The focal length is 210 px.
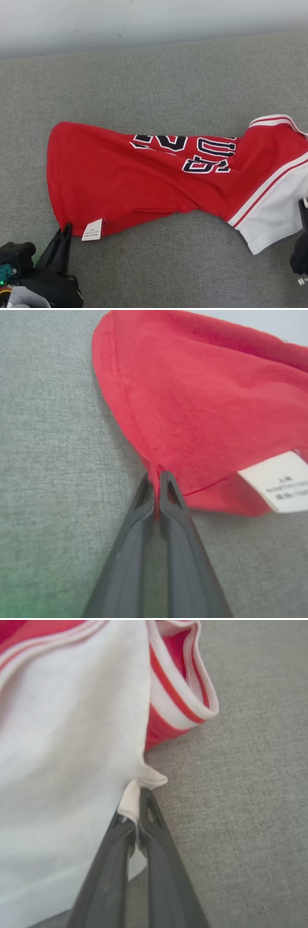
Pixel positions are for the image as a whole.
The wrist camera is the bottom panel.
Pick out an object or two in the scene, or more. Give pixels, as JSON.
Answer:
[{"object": "white cloth", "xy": [41, 782]}]

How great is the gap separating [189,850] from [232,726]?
7.8 cm

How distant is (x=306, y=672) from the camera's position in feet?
0.509

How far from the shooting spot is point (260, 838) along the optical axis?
102 mm

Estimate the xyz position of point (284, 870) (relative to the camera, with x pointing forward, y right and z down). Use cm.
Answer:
(9.6, 6.2, 4.6)

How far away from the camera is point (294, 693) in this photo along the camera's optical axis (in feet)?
0.475

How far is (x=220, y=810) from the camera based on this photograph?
0.351ft

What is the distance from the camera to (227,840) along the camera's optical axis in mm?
101

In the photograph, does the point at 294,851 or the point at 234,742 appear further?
the point at 234,742

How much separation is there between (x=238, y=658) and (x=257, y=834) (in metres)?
0.128

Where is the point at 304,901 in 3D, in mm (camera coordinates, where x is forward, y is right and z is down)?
(92, 69, 58)

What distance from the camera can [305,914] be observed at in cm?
9.0

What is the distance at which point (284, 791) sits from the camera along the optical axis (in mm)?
113

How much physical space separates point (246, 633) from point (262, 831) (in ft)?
0.529

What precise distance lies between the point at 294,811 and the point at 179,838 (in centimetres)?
6.1

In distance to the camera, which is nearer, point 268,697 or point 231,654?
point 268,697

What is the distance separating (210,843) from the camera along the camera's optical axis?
100 mm

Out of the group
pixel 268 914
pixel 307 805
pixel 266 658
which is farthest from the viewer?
pixel 266 658
